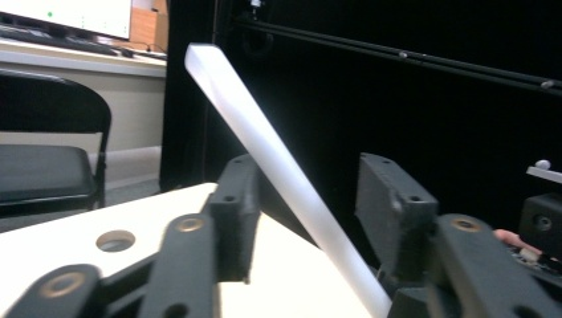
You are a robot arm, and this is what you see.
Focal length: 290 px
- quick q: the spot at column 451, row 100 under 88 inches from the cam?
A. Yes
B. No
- A.
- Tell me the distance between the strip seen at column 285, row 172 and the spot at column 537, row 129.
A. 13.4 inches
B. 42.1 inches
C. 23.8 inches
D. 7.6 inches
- B.
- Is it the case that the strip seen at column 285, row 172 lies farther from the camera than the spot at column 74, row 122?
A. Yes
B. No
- B.
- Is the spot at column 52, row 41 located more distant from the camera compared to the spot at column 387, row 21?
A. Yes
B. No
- A.
